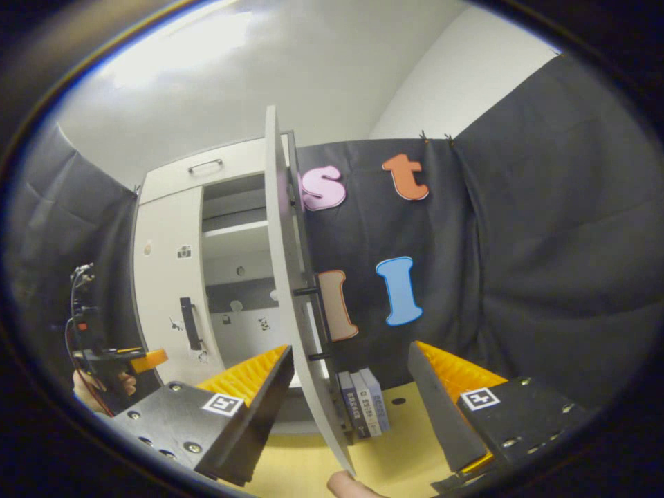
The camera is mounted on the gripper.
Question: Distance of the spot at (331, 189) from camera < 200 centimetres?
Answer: yes

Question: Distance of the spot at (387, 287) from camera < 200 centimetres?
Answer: yes

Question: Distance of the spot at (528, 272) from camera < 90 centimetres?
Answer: yes

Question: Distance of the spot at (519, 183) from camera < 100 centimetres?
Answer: yes

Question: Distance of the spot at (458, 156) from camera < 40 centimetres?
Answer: no

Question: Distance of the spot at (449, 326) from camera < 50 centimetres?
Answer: no

